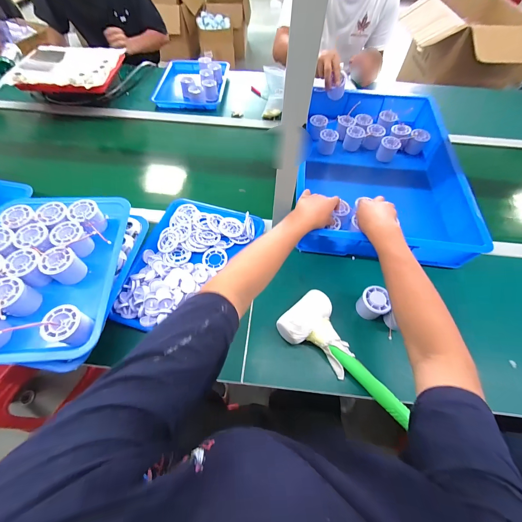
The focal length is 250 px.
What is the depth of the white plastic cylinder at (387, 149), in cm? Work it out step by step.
Endpoints: (393, 136), (382, 163)
Physical size ≈ 8.7 cm
Size in pixels = √((393 − 382)² + (163 − 136)²) = 29 px
Distance = focal length × physical size ÷ size in pixels = 250 × 8.7 ÷ 29 = 75.0 cm
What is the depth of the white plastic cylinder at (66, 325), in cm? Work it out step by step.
Endpoints: (39, 327), (93, 327)
Physical size ≈ 8.7 cm
Size in pixels = 93 − 39 = 54 px
Distance = focal length × physical size ÷ size in pixels = 250 × 8.7 ÷ 54 = 40.3 cm
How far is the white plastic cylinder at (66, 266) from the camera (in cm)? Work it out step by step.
Endpoints: (38, 267), (87, 267)
Physical size ≈ 9.1 cm
Size in pixels = 87 − 38 = 49 px
Distance = focal length × physical size ÷ size in pixels = 250 × 9.1 ÷ 49 = 46.4 cm
